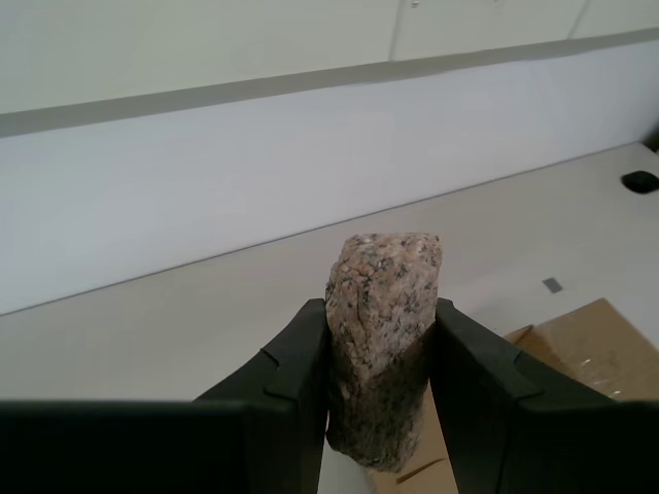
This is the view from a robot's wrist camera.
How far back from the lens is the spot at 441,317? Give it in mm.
92 mm.
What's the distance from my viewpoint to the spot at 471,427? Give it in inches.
2.9 in.
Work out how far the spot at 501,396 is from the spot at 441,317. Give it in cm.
3.1 cm.
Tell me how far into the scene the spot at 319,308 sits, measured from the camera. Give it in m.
0.098 m.
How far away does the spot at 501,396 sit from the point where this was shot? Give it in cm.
6.1 cm.
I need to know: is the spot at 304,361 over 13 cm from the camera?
No.
